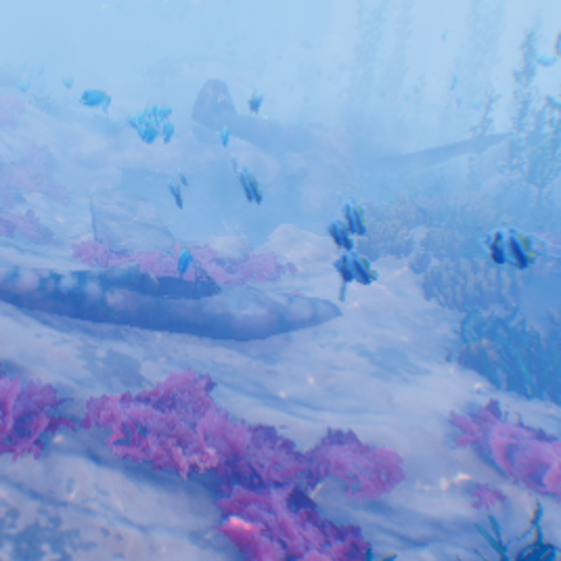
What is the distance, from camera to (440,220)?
18941mm

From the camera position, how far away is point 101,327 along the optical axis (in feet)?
35.8

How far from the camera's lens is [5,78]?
30.2 metres

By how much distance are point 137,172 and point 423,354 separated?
1584 cm

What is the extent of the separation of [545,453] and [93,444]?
5776 millimetres

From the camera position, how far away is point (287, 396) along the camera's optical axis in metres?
11.0

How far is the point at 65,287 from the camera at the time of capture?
10.7 m

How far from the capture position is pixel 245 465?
328 inches

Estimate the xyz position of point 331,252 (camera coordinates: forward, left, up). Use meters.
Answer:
(17.38, -1.09, 0.75)

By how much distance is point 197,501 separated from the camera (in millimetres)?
7855

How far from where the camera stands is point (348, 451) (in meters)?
9.34

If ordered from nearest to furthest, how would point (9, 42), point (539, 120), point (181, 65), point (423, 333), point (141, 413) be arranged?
1. point (141, 413)
2. point (423, 333)
3. point (539, 120)
4. point (181, 65)
5. point (9, 42)

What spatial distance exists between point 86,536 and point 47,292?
485 cm

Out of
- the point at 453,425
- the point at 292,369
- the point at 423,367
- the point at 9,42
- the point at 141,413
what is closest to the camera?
the point at 141,413

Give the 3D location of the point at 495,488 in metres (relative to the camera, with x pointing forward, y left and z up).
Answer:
(9.31, -2.49, -2.54)

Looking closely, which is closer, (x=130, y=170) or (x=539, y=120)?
(x=539, y=120)

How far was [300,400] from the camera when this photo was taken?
1096 centimetres

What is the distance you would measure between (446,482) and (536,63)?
35.9 ft

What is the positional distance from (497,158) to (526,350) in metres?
17.3

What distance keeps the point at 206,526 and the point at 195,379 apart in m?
2.13

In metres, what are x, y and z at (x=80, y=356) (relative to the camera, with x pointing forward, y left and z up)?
(9.62, 2.99, -1.13)

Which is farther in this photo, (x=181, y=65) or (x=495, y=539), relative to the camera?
(x=181, y=65)

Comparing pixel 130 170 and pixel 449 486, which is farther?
pixel 130 170
